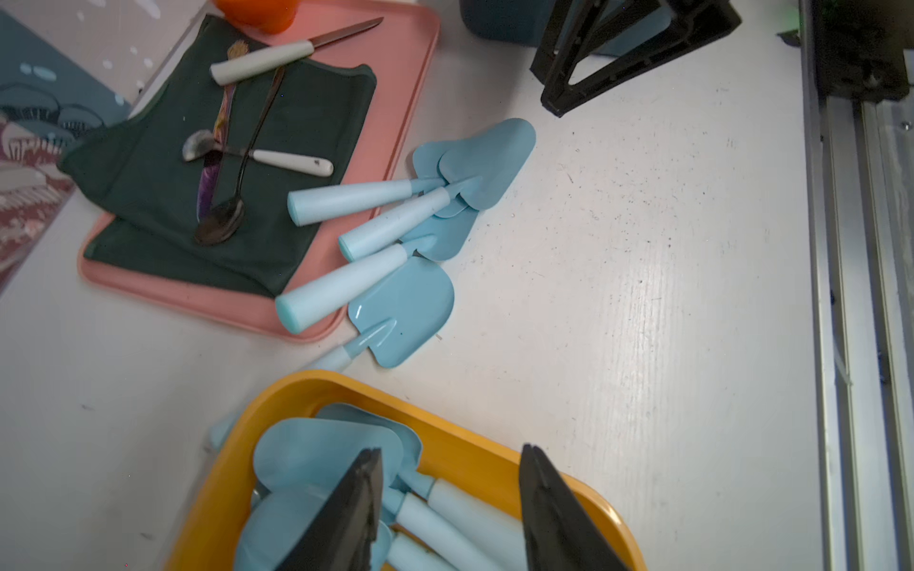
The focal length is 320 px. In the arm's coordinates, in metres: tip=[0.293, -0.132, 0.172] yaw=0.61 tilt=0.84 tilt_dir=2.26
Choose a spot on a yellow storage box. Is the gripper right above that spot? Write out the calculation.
Yellow storage box: pixel (469, 444)
Spot straight below the gripper: (466, 435)
Gap right in the picture ≈ 0.001 m
Gap up in the picture ≈ -0.004 m
Picture right, in the arm's axes = (cos(yaw), sin(yaw)) = (cos(0.61), sin(0.61)) = (0.820, 0.573)
Picture up, in the arm's axes = (-sin(yaw), cos(yaw)) = (-0.573, 0.820)
Move = gap right × picture right + gap up × picture up = 0.001 × (0.820, 0.573) + (-0.004) × (-0.573, 0.820) = (0.003, -0.003) m
Goal = tip + move = (0.293, -0.132) + (0.003, -0.003) = (0.296, -0.135) m
Distance to move = √(0.003² + (-0.003)²) = 0.004 m
Lined up (within 0.02 m)? 0.004 < 0.02, so yes
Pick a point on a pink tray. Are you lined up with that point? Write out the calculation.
Pink tray: pixel (404, 98)
Spot straight below the gripper: (466, 435)
Gap right in the picture ≈ -0.064 m
Gap up in the picture ≈ 0.310 m
Picture right, in the arm's axes = (cos(yaw), sin(yaw)) = (cos(0.61), sin(0.61)) = (0.820, 0.573)
Picture up, in the arm's axes = (-sin(yaw), cos(yaw)) = (-0.573, 0.820)
Move = gap right × picture right + gap up × picture up = -0.064 × (0.820, 0.573) + 0.310 × (-0.573, 0.820) = (-0.230, 0.218) m
Goal = tip + move = (0.293, -0.132) + (-0.230, 0.218) = (0.063, 0.086) m
Distance to move = √((-0.230)² + 0.218²) = 0.317 m
Lined up (within 0.02 m)? 0.317 ≥ 0.02, so no
